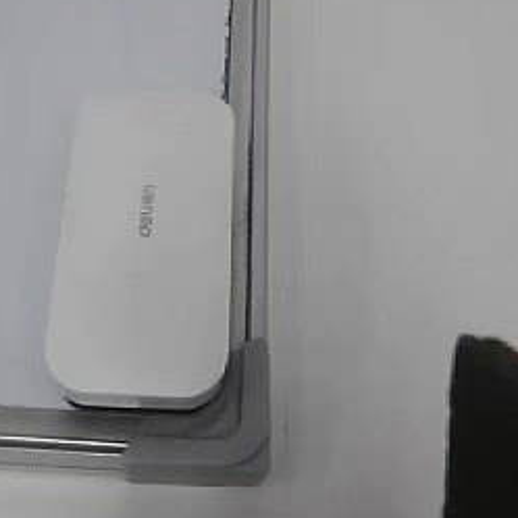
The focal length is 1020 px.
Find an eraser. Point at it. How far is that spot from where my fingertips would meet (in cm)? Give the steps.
Where the fingertips would meet: at (186, 413), depth ~ 12.1 cm
Eraser: at (142, 248), depth ~ 35.4 cm
Ahead = object depth - fingertip depth = 35.4 - 12.1 = 23.3 cm
Right of the fingertips ~ -1.8 cm
Down from the fingertips ~ -0.8 cm
Total distance = sqrt(ahead**2 + right**2 + down**2) = sqrt(23.3**2 + (-1.8)**2 + (-0.8)**2) = 23.4 cm
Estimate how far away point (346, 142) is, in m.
0.429
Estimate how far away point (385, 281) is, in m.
0.387
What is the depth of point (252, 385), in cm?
34.5
